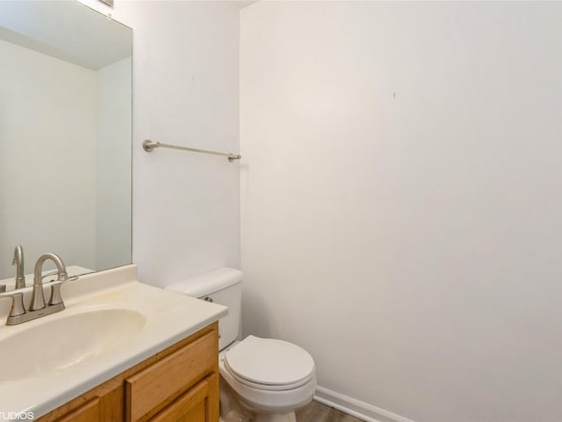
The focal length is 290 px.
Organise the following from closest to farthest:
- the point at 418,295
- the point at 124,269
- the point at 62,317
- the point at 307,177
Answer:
1. the point at 62,317
2. the point at 124,269
3. the point at 418,295
4. the point at 307,177

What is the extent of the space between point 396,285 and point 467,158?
0.67 meters

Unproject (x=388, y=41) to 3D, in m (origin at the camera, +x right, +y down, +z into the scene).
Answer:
(0.53, -0.83, 1.43)

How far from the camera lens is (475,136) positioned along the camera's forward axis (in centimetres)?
127

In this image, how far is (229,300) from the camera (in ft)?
5.01

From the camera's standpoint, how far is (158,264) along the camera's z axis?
135 cm

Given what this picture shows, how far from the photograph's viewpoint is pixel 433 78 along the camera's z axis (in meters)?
1.34

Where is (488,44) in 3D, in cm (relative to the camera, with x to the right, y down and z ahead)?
(87, -70, 124)

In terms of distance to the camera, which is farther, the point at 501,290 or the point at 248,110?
the point at 248,110

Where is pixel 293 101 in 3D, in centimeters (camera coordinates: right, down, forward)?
(7, -64, 168)

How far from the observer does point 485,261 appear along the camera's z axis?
1277 mm

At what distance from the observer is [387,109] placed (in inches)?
56.6

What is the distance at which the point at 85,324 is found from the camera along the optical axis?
92 cm

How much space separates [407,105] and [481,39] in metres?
0.36

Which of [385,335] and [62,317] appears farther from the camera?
[385,335]

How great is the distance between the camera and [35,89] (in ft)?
3.16

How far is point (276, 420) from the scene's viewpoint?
1.26 meters

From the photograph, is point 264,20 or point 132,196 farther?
point 264,20

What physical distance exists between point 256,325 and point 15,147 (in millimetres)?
1533

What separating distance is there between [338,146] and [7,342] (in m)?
1.50

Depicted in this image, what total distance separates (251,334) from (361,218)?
42.0 inches

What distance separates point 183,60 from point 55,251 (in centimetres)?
108

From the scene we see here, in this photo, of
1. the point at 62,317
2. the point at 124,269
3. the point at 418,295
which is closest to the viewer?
the point at 62,317
